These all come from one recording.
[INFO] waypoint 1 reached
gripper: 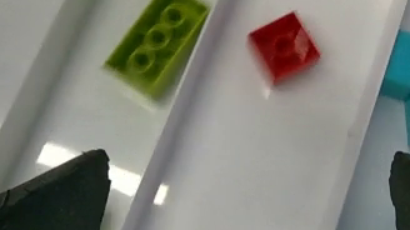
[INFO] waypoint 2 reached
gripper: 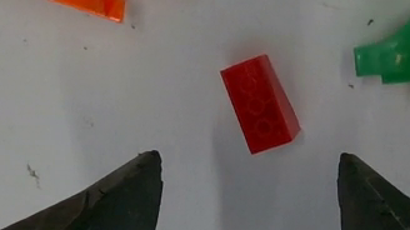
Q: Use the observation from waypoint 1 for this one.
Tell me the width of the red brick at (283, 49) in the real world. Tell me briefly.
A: About 3.2 centimetres, judging by the image.
